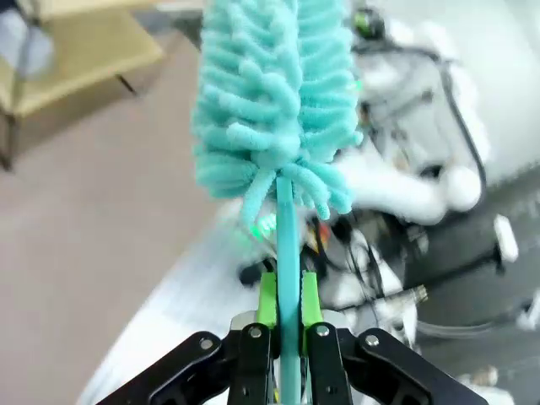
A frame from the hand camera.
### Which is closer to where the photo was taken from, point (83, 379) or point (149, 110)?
point (83, 379)

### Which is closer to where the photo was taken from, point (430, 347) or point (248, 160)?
point (248, 160)

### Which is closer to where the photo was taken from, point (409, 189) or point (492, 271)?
point (409, 189)

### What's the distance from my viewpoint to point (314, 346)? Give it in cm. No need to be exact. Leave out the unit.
10

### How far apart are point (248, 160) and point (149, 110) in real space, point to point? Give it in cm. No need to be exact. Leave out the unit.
71

